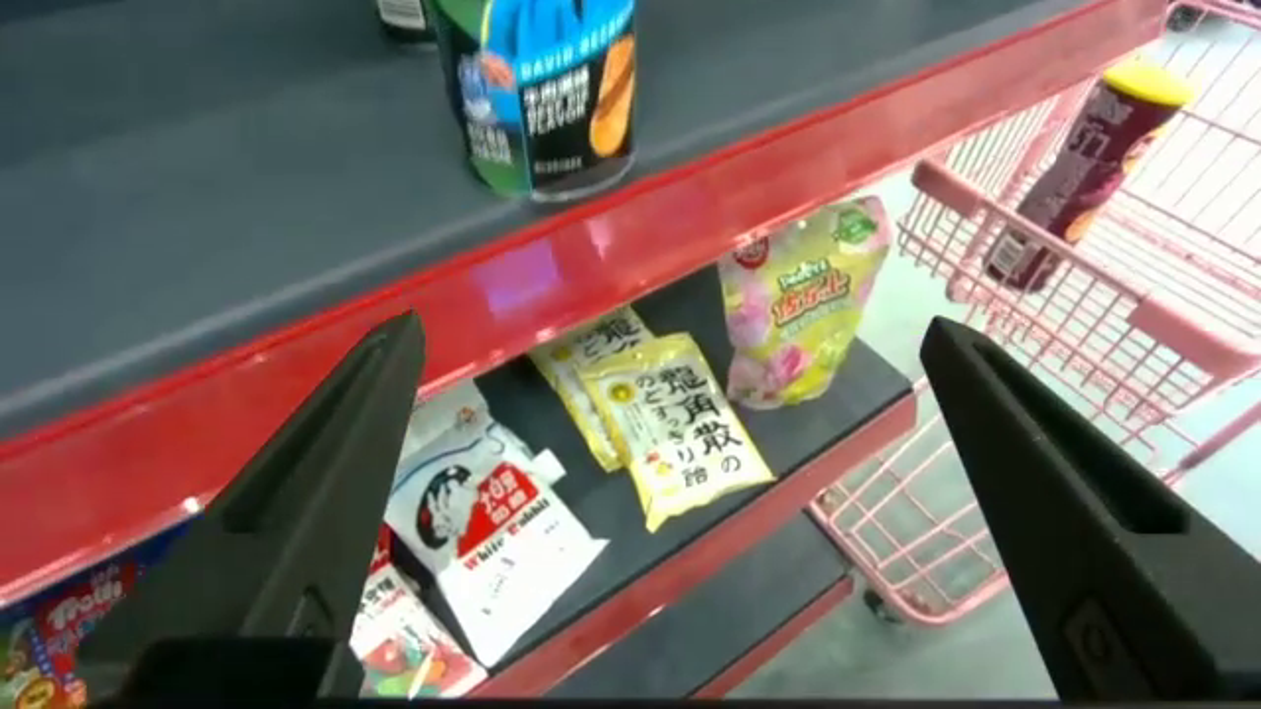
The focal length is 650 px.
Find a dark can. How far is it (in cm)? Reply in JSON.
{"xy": [536, 52], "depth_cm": 18.1}
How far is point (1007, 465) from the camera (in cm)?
10.0
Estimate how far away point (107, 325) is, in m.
0.186
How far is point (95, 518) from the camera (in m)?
0.176
